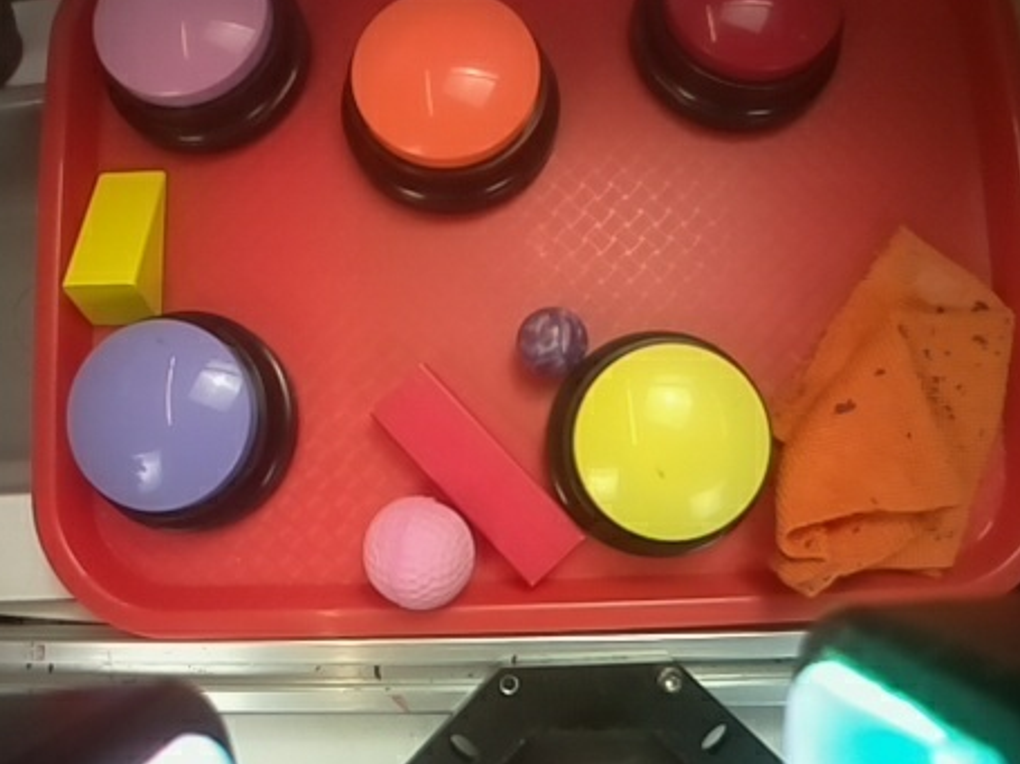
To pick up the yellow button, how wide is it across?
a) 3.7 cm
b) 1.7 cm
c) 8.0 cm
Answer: c) 8.0 cm
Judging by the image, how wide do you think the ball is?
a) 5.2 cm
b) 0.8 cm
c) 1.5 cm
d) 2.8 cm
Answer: d) 2.8 cm
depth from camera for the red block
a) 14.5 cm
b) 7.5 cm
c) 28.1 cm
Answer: c) 28.1 cm
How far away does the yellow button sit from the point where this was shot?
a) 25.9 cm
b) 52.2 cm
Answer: a) 25.9 cm
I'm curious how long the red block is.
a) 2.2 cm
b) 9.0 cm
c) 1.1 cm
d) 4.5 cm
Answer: b) 9.0 cm
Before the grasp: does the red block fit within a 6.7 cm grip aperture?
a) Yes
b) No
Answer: a) Yes
